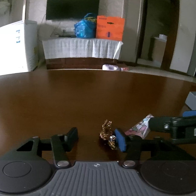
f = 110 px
### By how much does the camera's distance to the spot at pixel 174,24 exceed its distance to the bench at pixel 79,96? Report lengths in m.
Approximately 1.64 m.

### By how much does the camera's distance to the spot at pixel 49,56 exceed its distance to the spot at pixel 157,104? Report lengths in m.
Approximately 1.38 m.

### By how much does the camera's distance to the spot at pixel 126,18 exceed its distance to the spot at pixel 79,29? Report lengths in m.
Approximately 0.25 m.

### By how much does the camera's distance to the spot at pixel 153,13 exceed its distance to the spot at pixel 37,79? Report lengths in m.
Approximately 2.33 m.

